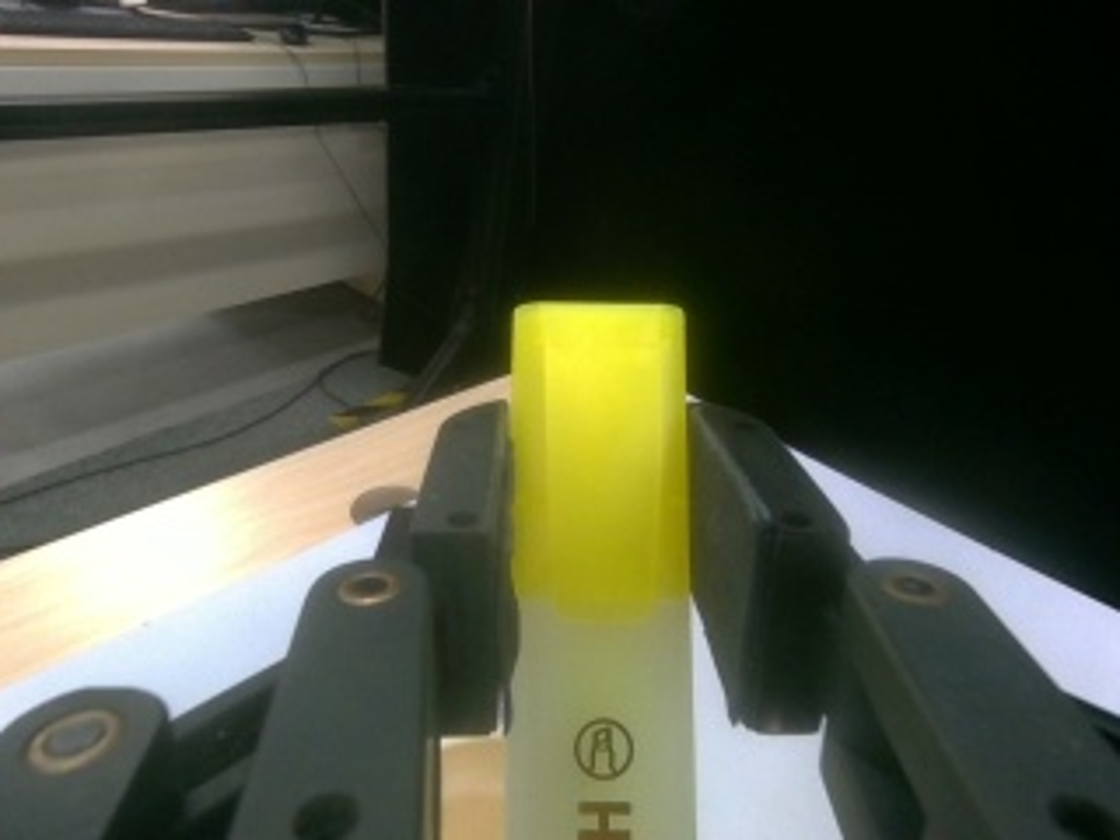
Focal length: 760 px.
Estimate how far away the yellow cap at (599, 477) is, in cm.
9.3
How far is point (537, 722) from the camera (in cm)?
8.7
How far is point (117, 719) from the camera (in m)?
0.057
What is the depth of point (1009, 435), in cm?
74.4
